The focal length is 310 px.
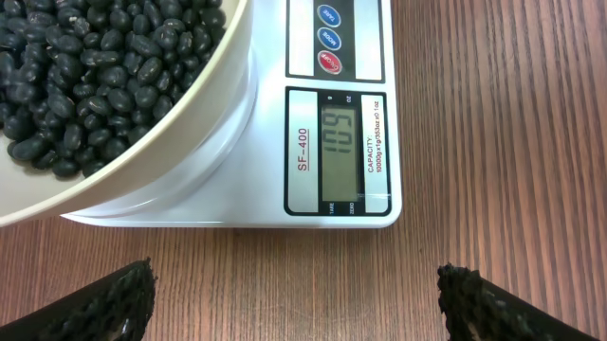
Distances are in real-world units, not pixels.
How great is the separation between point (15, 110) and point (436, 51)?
0.225 metres

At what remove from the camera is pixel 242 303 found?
6.53 inches

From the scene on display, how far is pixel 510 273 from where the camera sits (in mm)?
171

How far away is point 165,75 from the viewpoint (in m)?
0.132

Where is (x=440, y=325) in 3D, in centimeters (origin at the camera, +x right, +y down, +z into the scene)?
(7.4, 8.4, 16.6)

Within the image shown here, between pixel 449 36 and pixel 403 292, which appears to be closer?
pixel 403 292

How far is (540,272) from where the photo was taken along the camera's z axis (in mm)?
171

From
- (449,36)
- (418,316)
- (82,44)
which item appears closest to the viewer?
(82,44)

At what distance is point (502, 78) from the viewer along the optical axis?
19.1cm

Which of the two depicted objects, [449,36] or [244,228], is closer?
[244,228]

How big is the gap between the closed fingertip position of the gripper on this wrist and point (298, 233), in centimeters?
7.8

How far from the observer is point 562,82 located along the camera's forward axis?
7.52 inches

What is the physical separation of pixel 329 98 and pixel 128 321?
5.15 inches

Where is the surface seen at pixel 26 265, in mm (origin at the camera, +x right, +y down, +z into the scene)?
(-153, 52, 168)

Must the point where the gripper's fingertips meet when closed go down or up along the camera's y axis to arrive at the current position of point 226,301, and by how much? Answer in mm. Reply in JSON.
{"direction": "down", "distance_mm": 37}

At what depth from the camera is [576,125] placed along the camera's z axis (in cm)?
18.6

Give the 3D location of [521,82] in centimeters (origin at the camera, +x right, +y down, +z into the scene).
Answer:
(13.6, -5.5, 19.1)

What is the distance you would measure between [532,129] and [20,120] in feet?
0.879

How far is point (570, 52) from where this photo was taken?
0.638 feet

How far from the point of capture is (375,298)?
16.8 cm

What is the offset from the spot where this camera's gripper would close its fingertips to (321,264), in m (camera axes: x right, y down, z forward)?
(0.010, 0.018, 0.075)

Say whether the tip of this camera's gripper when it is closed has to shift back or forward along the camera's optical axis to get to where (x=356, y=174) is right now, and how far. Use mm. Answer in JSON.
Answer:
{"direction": "forward", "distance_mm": 65}

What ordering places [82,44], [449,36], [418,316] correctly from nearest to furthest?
1. [82,44]
2. [418,316]
3. [449,36]

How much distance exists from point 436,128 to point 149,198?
0.161 m

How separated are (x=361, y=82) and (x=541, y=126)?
0.116 metres

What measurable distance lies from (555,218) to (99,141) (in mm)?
241
